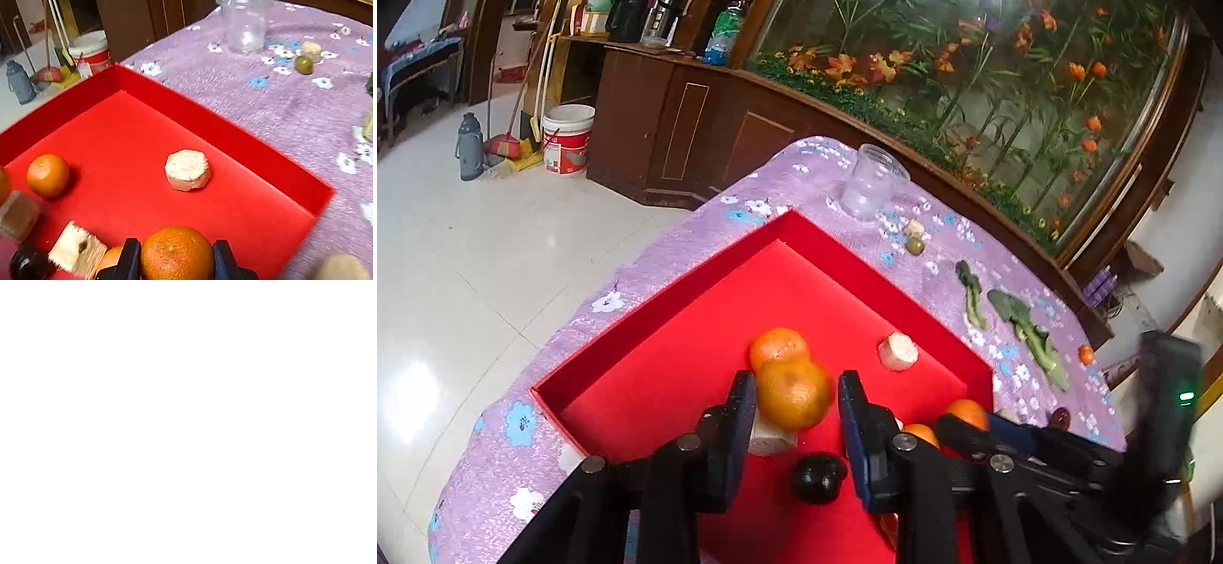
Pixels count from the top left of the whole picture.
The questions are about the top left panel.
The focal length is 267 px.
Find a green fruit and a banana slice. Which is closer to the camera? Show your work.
Green fruit: pixel (304, 65), depth ≈ 27.2 cm
Banana slice: pixel (188, 171), depth ≈ 17.8 cm
Depths: 17.8 < 27.2
Closer to the camera: banana slice
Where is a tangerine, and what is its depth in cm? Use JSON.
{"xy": [176, 262], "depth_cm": 10.3}
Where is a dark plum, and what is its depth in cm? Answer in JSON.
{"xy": [30, 264], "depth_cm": 14.1}
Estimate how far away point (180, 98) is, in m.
0.208
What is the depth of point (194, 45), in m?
0.345
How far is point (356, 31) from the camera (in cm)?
36.1
